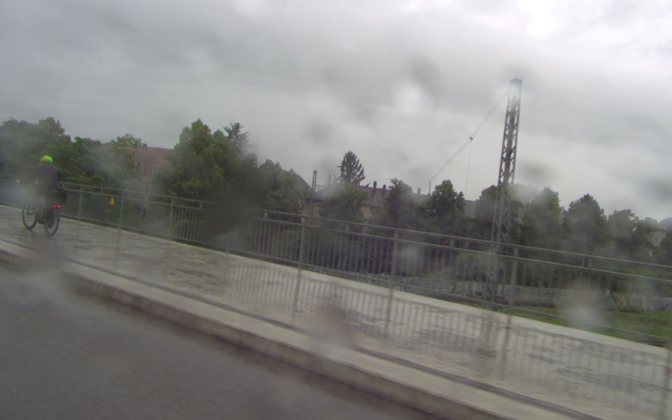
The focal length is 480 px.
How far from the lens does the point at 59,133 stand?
74454 millimetres

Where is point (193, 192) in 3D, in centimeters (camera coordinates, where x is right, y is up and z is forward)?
(-1929, 230, 6744)

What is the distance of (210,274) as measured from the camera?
29.4 ft

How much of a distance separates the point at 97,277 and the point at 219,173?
6378 cm

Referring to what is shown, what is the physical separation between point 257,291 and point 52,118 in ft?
259

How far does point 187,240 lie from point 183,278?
535cm

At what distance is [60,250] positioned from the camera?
9769mm

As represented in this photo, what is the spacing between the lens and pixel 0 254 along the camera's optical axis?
8987mm

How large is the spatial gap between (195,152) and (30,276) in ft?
212

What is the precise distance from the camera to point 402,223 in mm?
64719

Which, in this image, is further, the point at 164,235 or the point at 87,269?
the point at 164,235

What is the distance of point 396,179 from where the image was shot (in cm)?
6769

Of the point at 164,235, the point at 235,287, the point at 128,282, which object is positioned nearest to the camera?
the point at 128,282

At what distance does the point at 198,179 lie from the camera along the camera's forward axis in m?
69.0

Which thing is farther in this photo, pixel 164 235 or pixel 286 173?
pixel 286 173

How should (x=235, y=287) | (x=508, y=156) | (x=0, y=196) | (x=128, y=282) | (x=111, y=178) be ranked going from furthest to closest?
1. (x=111, y=178)
2. (x=0, y=196)
3. (x=508, y=156)
4. (x=235, y=287)
5. (x=128, y=282)

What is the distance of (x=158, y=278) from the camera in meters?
7.86

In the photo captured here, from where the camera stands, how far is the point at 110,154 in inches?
2800

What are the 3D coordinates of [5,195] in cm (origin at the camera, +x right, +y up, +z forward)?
(-1296, 53, 2010)

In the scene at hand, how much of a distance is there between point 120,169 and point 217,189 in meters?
13.0

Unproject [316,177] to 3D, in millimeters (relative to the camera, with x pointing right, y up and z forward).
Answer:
(-2370, 3890, 60402)

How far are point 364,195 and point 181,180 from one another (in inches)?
1097

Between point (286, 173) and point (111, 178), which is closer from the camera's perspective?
point (111, 178)
